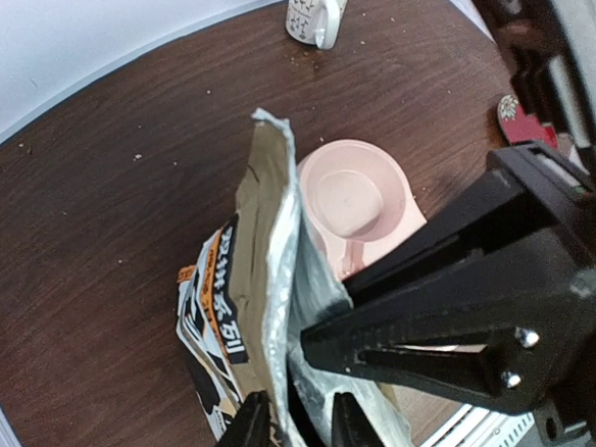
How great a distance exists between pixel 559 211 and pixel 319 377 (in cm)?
8.8

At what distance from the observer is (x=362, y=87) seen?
504 mm

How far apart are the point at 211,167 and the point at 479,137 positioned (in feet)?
1.41

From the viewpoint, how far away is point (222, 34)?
503 millimetres

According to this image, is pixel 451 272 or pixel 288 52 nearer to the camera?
pixel 451 272

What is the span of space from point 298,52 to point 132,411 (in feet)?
1.85

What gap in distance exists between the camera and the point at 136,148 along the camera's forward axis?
42.6 centimetres

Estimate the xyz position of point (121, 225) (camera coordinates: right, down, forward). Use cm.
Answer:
(-22.1, 0.1, 39.4)

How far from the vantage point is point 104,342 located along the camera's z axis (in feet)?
1.15

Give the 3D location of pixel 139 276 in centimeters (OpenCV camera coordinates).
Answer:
(-19.1, 6.3, 38.0)

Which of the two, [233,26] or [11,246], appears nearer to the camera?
[11,246]

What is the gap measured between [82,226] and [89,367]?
180 mm

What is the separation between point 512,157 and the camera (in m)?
0.10

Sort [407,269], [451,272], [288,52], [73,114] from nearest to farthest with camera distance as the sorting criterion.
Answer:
[451,272] → [407,269] → [73,114] → [288,52]

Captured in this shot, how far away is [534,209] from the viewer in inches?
3.28

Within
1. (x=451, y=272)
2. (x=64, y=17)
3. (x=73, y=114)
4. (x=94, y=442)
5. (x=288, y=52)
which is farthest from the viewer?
(x=288, y=52)

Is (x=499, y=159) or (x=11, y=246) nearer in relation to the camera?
(x=499, y=159)

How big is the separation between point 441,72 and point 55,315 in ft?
2.33

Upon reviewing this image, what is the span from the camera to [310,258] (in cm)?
9.7

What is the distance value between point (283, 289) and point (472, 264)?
0.05 meters

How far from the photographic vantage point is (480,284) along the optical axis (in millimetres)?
71

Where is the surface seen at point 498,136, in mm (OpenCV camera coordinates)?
(352, -155, 522)

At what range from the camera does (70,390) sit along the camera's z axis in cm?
32.5
